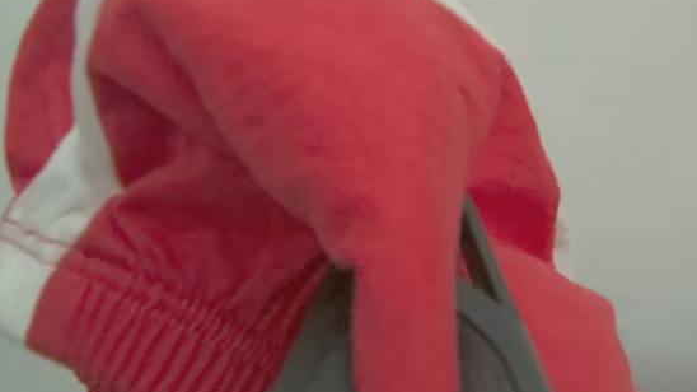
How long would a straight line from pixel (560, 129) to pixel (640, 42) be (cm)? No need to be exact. 9
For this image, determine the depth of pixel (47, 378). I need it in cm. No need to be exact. 56
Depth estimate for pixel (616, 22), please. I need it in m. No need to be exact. 0.43
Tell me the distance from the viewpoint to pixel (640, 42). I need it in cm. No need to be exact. 43
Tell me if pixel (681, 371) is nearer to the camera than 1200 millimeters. yes
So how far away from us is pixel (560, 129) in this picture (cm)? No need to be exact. 46
